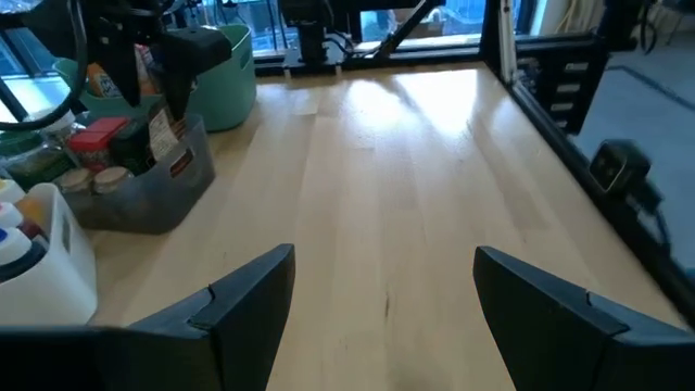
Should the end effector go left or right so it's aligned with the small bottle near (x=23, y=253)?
left

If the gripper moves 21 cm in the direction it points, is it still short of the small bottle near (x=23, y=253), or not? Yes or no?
no

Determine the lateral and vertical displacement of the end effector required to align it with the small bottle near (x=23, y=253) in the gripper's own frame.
26.1 cm left / 7.5 cm down

